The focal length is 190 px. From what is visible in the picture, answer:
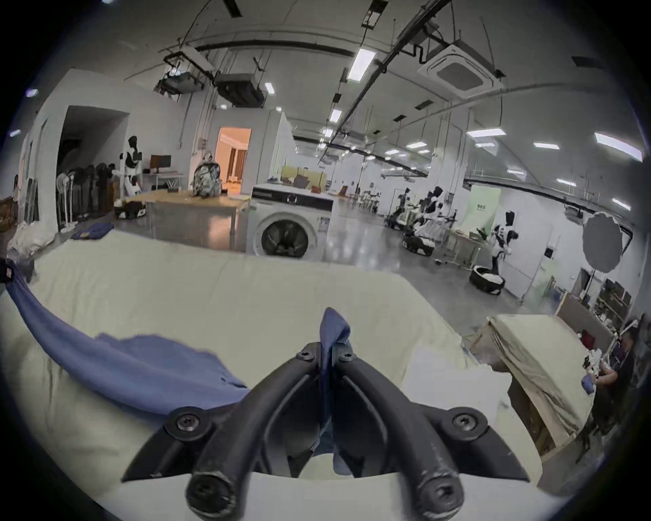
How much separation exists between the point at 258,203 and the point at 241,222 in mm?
214

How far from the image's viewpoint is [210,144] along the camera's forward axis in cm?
480.2

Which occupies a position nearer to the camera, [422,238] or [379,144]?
[422,238]

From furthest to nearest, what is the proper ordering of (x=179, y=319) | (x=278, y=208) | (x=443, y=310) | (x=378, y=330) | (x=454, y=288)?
(x=454, y=288) → (x=443, y=310) → (x=278, y=208) → (x=378, y=330) → (x=179, y=319)

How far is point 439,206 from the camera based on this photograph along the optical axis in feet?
11.54

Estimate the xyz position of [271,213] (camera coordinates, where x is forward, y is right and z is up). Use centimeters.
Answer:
(128.4, -37.5, 32.6)

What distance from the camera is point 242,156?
5410 mm

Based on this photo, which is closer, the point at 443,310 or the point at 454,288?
the point at 443,310

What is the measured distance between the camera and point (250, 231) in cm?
132.8

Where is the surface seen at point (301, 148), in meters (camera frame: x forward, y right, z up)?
(6.880, -0.955, 4.529)

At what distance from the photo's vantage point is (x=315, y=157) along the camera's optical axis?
7009mm

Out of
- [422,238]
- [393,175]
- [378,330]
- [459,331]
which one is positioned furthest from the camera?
[393,175]

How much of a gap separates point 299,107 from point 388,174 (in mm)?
4595

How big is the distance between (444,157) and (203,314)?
7.13m

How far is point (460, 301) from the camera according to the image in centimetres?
219.1

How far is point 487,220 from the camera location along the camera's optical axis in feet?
10.94

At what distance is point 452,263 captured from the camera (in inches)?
154.04

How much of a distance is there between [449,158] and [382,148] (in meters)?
2.95

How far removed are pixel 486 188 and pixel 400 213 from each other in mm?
3132

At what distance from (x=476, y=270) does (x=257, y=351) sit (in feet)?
12.89

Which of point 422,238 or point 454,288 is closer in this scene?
point 454,288

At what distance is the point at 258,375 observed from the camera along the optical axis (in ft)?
1.09

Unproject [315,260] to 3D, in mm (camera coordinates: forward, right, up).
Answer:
(1480, -78, 1)
